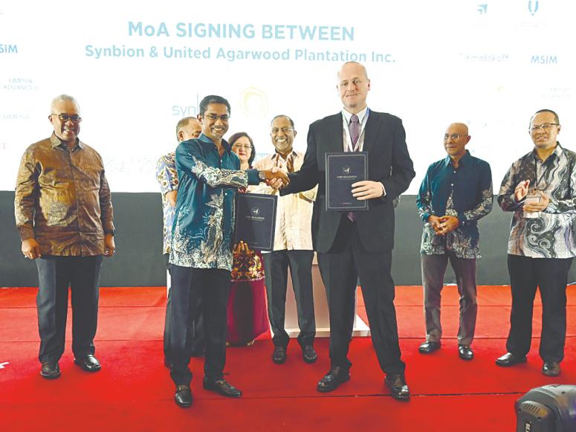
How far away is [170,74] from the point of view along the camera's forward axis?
213 inches

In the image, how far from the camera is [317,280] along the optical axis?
3.83 meters

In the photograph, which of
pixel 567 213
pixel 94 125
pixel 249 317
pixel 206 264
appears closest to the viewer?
pixel 206 264

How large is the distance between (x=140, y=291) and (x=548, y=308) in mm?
4185

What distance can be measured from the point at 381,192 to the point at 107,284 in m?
4.30

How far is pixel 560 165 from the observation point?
3.02 metres

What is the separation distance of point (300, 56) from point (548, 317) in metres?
3.64

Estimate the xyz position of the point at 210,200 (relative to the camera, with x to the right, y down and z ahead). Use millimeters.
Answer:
(-386, -78, 2529)

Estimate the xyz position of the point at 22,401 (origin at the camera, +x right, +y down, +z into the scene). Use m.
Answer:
(-1.41, 0.98, 2.72)

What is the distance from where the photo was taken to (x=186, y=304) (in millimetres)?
2600

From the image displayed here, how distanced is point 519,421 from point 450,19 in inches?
193

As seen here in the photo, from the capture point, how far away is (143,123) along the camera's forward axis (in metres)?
5.41

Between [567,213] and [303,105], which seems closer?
[567,213]

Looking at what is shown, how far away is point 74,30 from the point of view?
5344mm

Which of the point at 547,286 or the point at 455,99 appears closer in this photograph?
the point at 547,286

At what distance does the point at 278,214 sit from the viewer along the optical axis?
3511 millimetres

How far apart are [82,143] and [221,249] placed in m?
1.27

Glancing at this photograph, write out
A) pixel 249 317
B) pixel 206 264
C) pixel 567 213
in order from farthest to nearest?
1. pixel 249 317
2. pixel 567 213
3. pixel 206 264

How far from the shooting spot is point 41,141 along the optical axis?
301cm

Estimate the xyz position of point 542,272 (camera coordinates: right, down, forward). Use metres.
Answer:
(1.55, 0.34, 3.04)

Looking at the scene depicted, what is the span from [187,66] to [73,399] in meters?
3.71

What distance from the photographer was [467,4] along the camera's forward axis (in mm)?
5487

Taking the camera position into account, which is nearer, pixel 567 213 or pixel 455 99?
pixel 567 213
